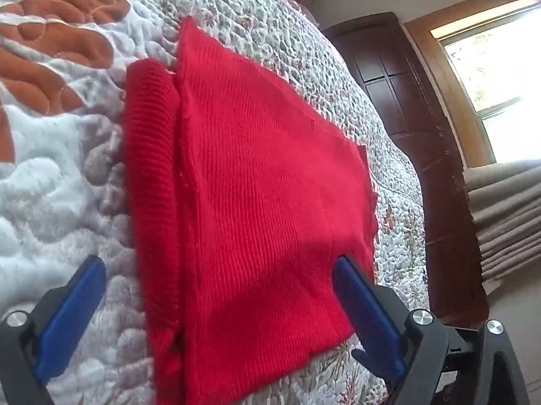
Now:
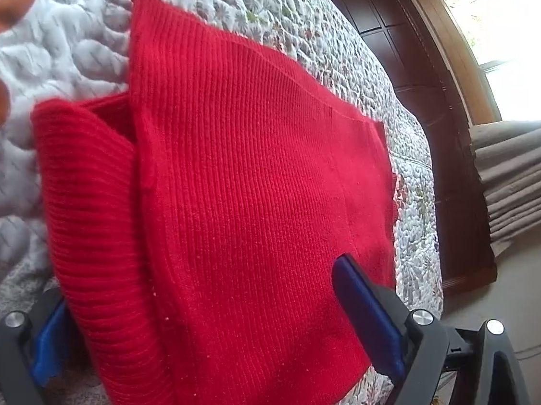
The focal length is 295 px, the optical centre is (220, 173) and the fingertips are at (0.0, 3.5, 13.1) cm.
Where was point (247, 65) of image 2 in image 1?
[250, 77]
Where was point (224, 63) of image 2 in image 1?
[234, 72]
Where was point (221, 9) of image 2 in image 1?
[234, 39]
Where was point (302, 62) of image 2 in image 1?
[292, 84]
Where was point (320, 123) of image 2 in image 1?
[302, 128]
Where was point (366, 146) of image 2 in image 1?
[346, 159]
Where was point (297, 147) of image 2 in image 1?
[282, 137]
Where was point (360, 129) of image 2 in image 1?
[341, 145]
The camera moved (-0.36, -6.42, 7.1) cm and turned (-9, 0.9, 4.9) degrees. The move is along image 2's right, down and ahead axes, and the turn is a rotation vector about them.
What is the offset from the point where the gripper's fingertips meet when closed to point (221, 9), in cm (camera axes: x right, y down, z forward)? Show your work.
Same point in image 1: (234, 39)
Lens distortion: noticeable, but triangulation still works here
With the camera's turn undone = (234, 39) rotated by (9, -0.9, -4.9) degrees = (216, -22)
Shift in y = -22 − 9 = -31 px
Pixels from centre = -22 − 173 = -195 px
Depth = (focal length × move down − pixels from centre × move ahead) / shift = (295 × (-6.42) − (-195) × 7.1) / (-31) = (-1893.9 − (-1384.5)) / (-31) = -509.4 / (-31) = 16.4 cm
Right of the camera ≈ 0.1 cm
Down from the camera ≈ -10.2 cm
Offset = (right, down, depth) − fingertips = (0.1, -10.2, 16.4) − (0.0, 3.5, 13.1) = (0.1, -13.7, 3.3) cm
If I closed now, would that point be between the fingertips? no
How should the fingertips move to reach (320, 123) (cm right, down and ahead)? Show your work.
Same point in image 1: (302, 128)
Lens distortion: small
With the camera's turn undone = (302, 128) rotated by (9, -0.9, -4.9) degrees = (294, 72)
Shift in y = 72 − 123 = -51 px
Pixels from centre = 72 − 173 = -101 px
Depth = (focal length × move down − pixels from centre × move ahead) / shift = (295 × (-6.42) − (-101) × 7.1) / (-51) = (-1893.9 − (-717.1)) / (-51) = -1176.8 / (-51) = 23.1 cm
Right of the camera ≈ 8.3 cm
Down from the camera ≈ -4.1 cm
Offset = (right, down, depth) − fingertips = (8.3, -4.1, 23.1) − (0.0, 3.5, 13.1) = (8.3, -7.6, 10.0) cm
If I closed now, would that point be between the fingertips? no
